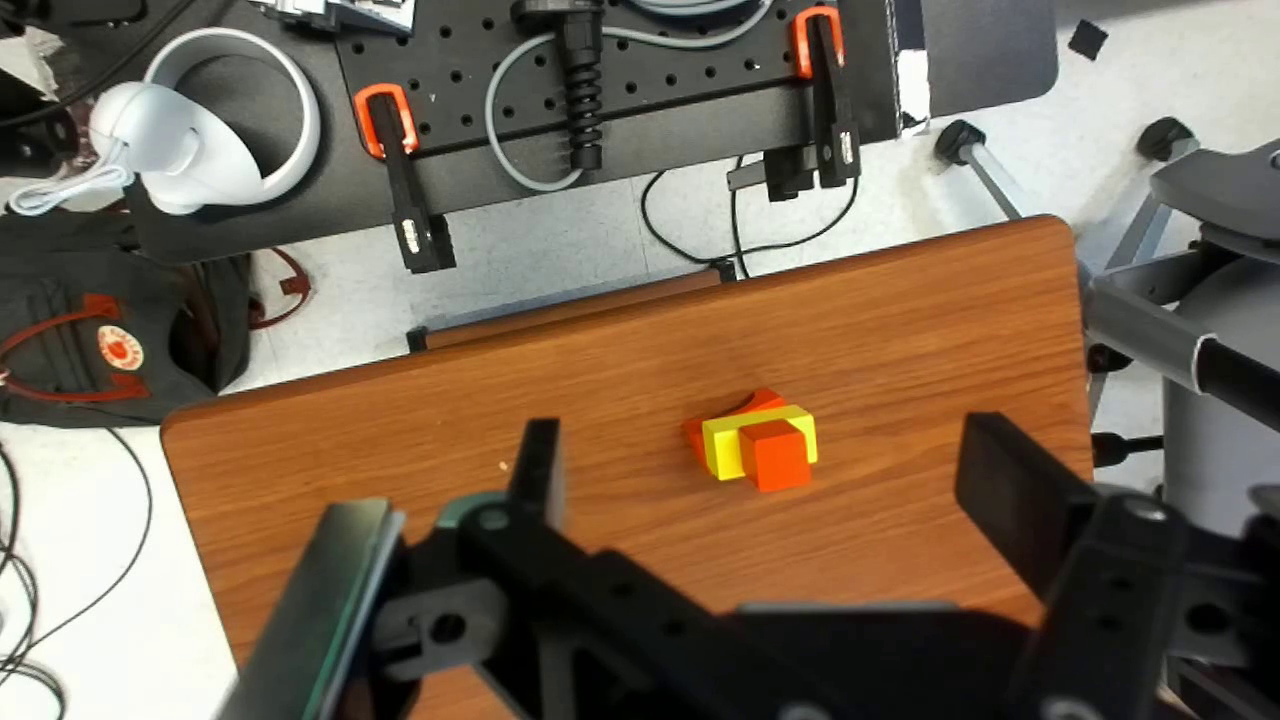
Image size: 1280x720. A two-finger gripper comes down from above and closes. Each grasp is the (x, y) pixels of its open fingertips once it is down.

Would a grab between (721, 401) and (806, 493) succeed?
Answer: Yes

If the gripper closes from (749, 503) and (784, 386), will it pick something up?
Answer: Yes

